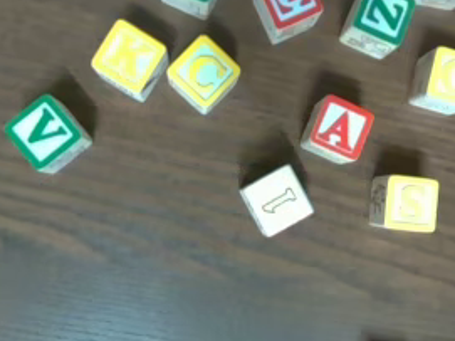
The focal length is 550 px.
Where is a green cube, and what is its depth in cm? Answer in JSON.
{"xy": [46, 133], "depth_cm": 28.6}
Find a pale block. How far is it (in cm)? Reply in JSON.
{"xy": [274, 195], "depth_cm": 29.8}
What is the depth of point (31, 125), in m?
0.285
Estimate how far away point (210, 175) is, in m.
0.325
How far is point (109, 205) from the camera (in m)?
0.318
